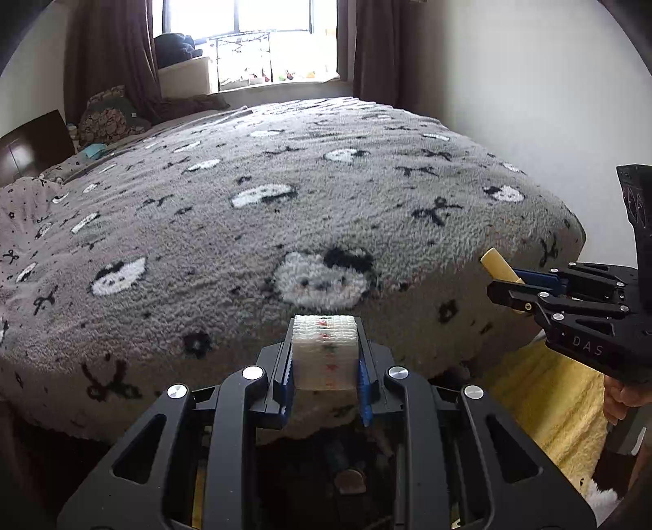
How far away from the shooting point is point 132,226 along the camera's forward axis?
31.7 centimetres

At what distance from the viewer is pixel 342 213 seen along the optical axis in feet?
1.009

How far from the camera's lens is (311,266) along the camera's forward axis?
0.780 ft

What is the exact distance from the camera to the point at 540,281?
139 millimetres

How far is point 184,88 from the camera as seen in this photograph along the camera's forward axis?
1217mm

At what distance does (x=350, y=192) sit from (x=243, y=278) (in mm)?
205

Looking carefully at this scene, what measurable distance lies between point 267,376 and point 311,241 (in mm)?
193

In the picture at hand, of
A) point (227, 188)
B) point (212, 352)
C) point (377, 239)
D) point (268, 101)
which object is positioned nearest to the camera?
point (212, 352)

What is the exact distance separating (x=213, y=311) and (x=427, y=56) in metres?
2.082

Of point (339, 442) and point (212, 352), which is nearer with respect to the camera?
point (212, 352)

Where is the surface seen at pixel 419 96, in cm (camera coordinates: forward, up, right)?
(154.8, 129.1, 72.1)

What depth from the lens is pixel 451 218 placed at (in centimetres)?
29.6

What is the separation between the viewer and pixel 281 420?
0.211 feet

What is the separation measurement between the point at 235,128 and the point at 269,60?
62.81 inches

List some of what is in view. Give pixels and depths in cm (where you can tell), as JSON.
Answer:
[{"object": "white tape roll", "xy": [323, 350], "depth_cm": 8.8}, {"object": "yellow rug", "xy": [546, 403]}]

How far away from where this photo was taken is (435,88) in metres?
1.366

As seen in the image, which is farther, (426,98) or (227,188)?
(426,98)

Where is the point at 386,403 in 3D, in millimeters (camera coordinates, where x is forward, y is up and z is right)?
(67, -44, 19)
